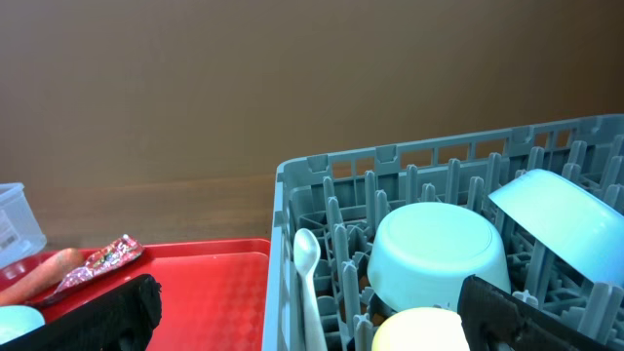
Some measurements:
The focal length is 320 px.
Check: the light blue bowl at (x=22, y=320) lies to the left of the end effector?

Yes

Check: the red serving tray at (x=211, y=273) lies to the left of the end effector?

Yes

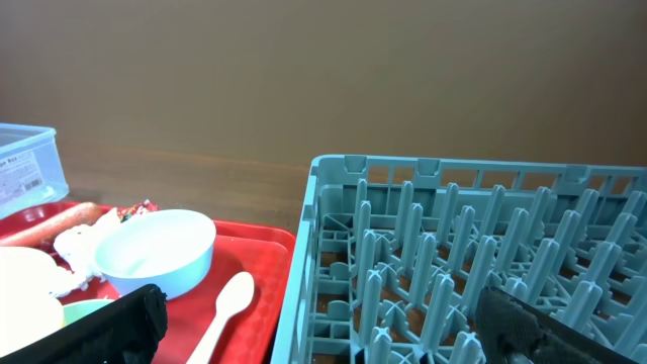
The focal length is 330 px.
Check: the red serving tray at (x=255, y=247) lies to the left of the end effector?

Yes

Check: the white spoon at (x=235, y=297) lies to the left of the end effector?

Yes

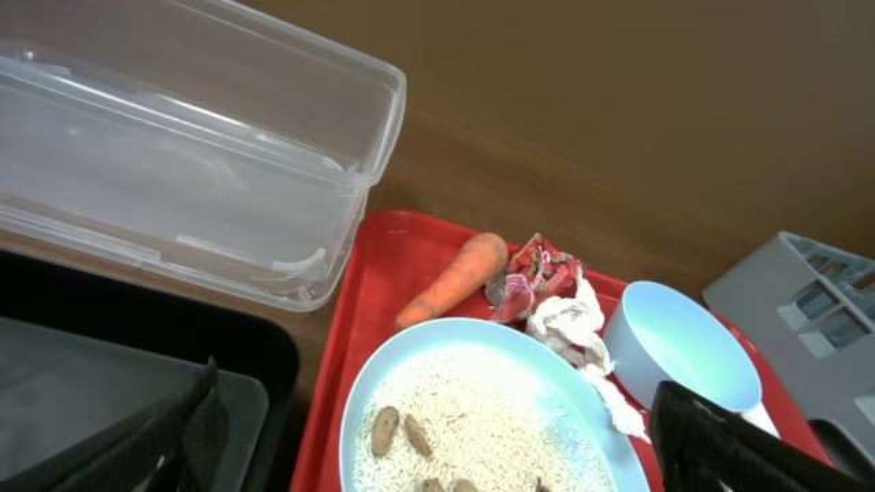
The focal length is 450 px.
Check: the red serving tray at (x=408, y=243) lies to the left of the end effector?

Yes

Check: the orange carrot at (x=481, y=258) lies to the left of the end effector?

No

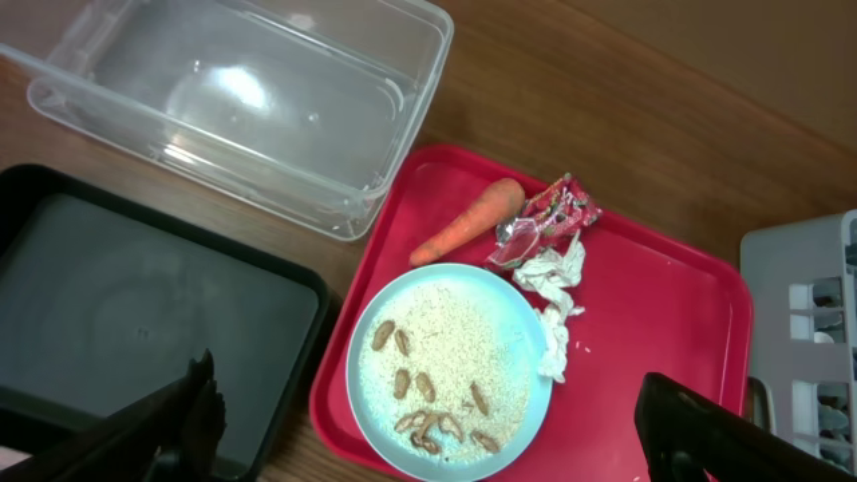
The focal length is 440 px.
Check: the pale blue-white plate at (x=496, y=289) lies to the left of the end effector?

No

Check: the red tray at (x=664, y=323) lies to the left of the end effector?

No

